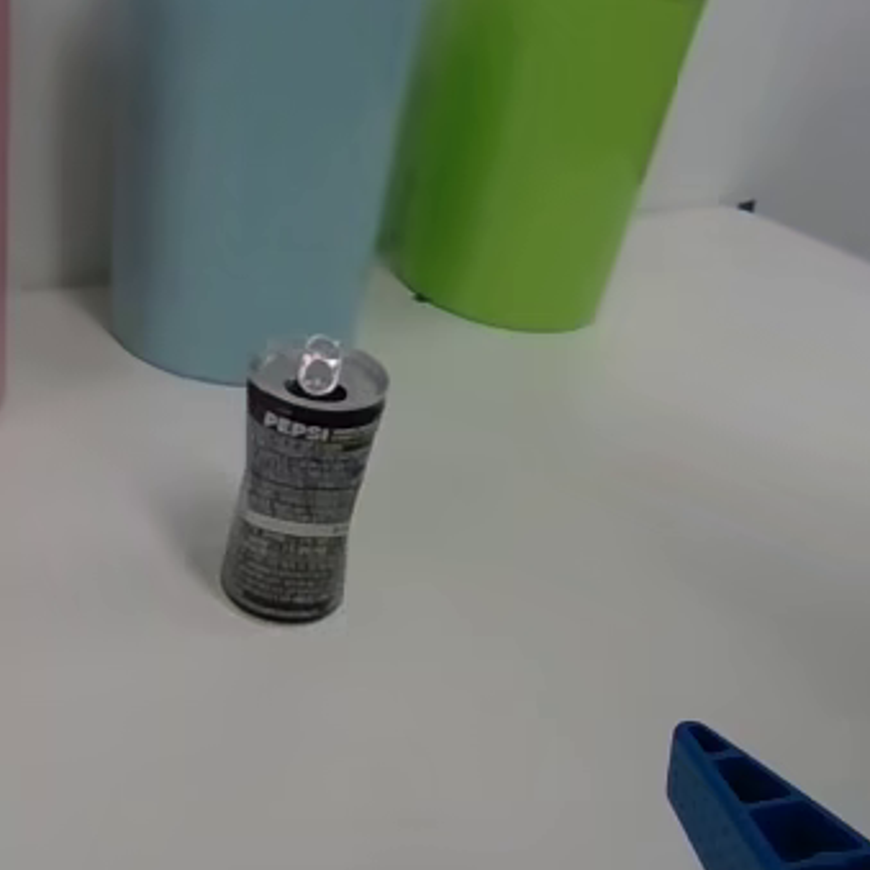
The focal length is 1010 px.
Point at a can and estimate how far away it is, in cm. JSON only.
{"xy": [314, 424], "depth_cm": 34.8}
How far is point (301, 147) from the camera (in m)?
0.495
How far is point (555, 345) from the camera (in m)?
0.674
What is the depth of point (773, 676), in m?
0.406
